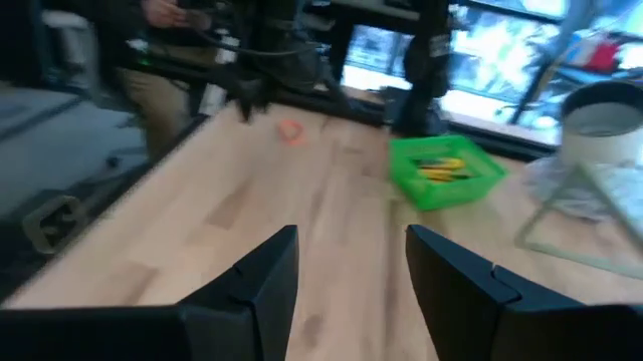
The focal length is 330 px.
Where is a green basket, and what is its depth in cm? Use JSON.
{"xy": [432, 195], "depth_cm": 43.8}
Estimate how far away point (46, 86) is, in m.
2.225
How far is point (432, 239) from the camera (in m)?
0.092
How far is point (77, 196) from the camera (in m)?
0.323
